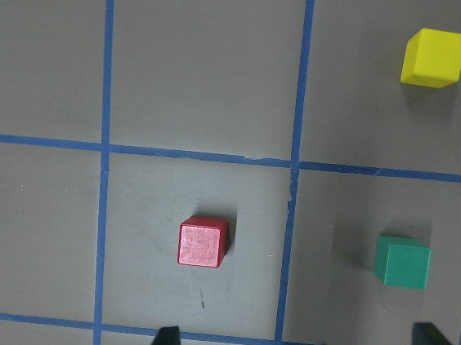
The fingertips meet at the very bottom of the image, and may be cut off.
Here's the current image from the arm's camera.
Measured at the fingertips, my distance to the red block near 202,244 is 284 millimetres.
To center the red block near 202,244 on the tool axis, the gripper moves 85 millimetres left and 27 millimetres down.
